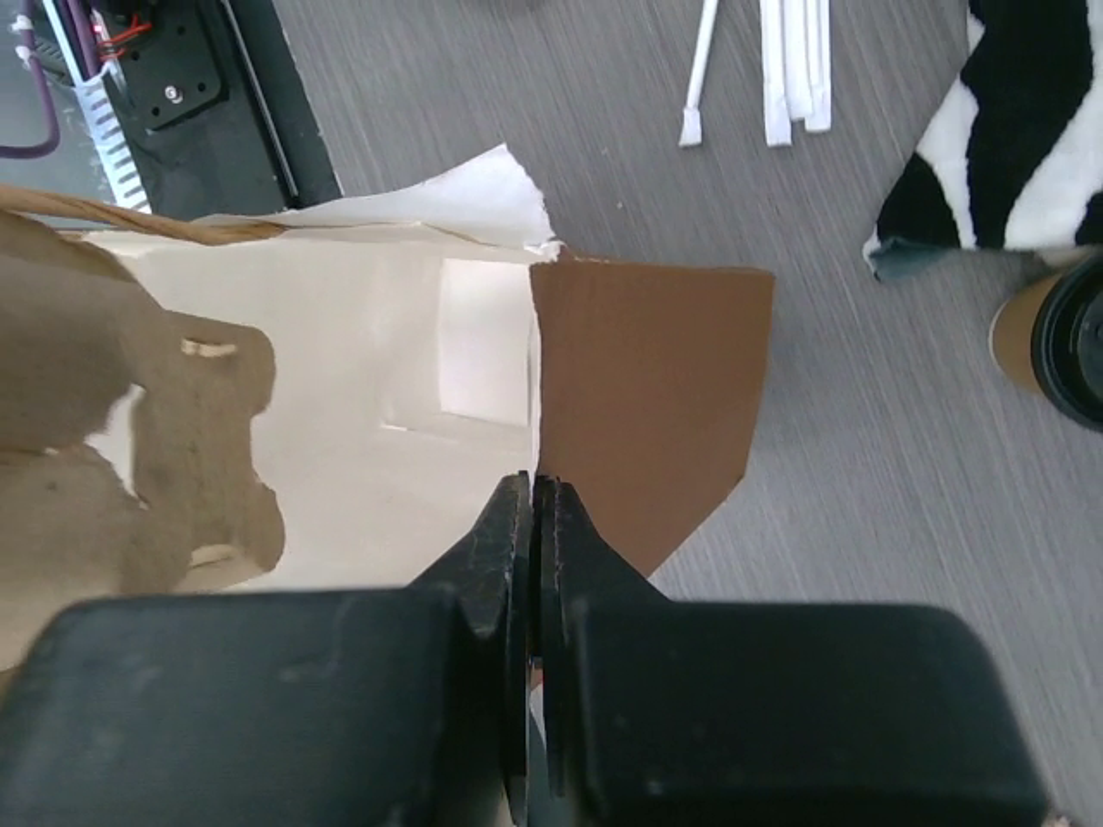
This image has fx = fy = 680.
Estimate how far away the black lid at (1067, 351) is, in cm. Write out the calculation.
True span ~ 6.2 cm
Endpoints: (1067, 274), (1067, 414)
Span in the image = 414 - 274 = 140 px
Depth = focal length * true span / span in the image = 680 * 6.2 / 140 = 30.1 cm
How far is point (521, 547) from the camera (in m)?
0.100
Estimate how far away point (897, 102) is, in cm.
38.0
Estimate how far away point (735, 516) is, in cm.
42.9
